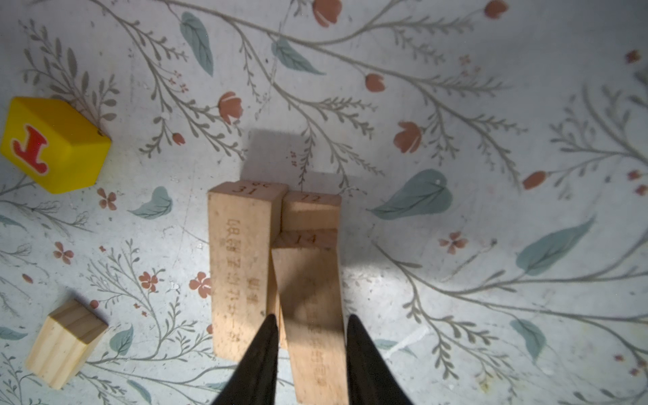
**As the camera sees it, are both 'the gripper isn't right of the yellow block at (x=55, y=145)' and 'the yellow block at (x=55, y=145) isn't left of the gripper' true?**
No

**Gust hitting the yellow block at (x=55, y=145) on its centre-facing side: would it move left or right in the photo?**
Left

